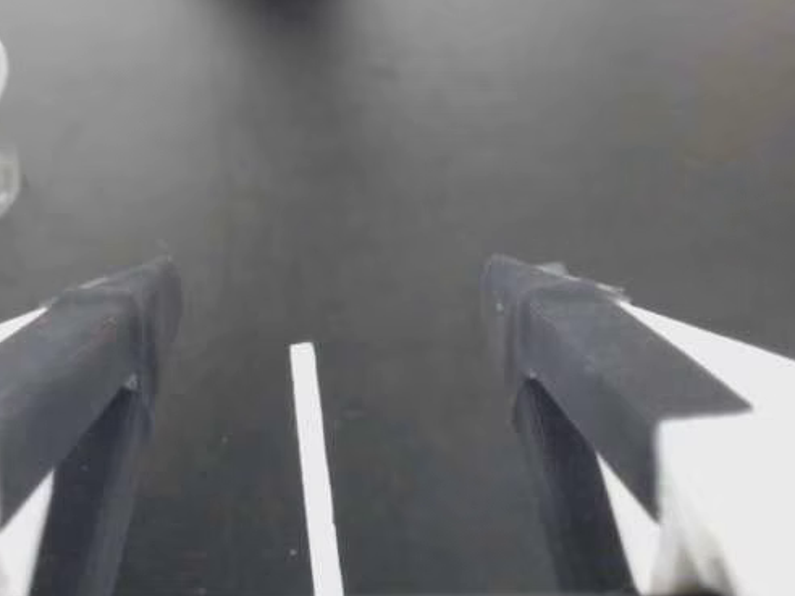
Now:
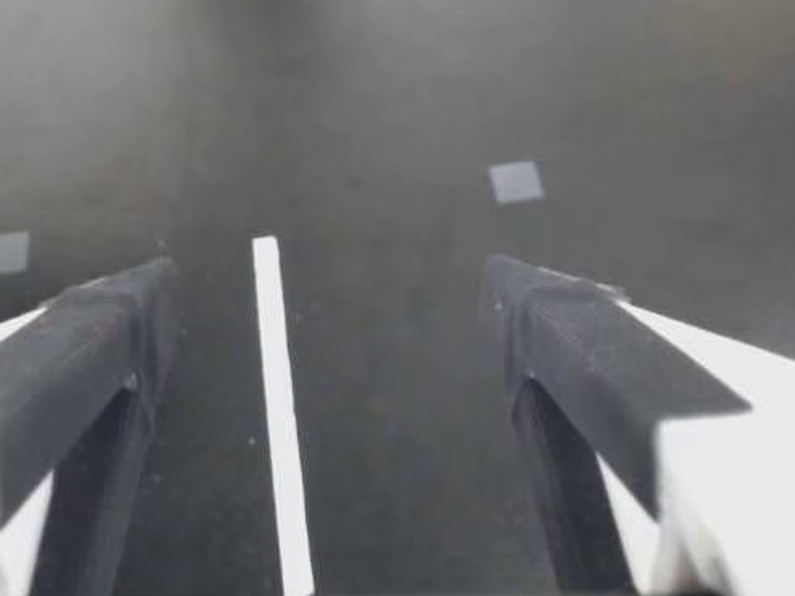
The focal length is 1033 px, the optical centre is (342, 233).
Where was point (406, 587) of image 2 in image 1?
out of view
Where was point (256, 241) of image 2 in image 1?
[293, 347]
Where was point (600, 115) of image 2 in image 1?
[627, 217]
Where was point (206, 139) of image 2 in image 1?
[244, 245]
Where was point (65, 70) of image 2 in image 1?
[108, 177]
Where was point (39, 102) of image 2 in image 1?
[83, 209]
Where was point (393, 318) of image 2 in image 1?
[428, 424]
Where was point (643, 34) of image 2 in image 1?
[668, 135]
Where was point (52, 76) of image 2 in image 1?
[96, 183]
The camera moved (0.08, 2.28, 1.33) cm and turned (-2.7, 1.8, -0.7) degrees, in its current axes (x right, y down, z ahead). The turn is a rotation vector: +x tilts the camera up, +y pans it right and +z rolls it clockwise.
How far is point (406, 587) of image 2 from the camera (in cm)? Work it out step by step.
Match in image 1: out of view, so can't triangulate
Depth ≈ 33.1 cm
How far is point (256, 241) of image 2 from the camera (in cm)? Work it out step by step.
Match in image 1: (293, 347)
Lens distortion: small
Corrected for the turn = (293, 347) rotated by (2.7, -1.8, 0.7) degrees = (260, 297)
Shift in y = 297 − 241 = 56 px
Pixels from centre = 297 − 233 = 64 px
Depth = (focal length × move down − pixels from centre × move ahead) ÷ shift = (1033 × 2.28 − 64 × 1.33) ÷ 56 = (2355.24 − 85.12) ÷ 56 = 2270.12 ÷ 56 = 40.5 cm
